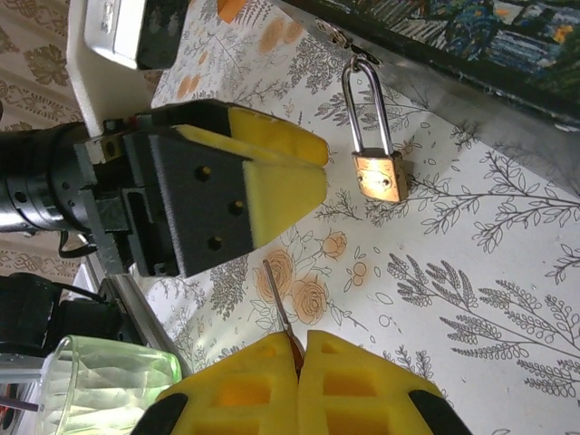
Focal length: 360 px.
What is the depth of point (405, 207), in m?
0.19
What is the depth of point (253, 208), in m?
0.13
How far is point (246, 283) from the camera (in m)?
0.28
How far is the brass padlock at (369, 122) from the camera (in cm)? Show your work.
True size: about 7.4 cm
Endpoints: (356, 56), (386, 201)
Size in the image = sqrt((386 - 356)^2 + (201 - 56)^2) = 148 px
Depth = focal length * true size / size in the image = 360 * 7.4 / 148 = 18.0 cm
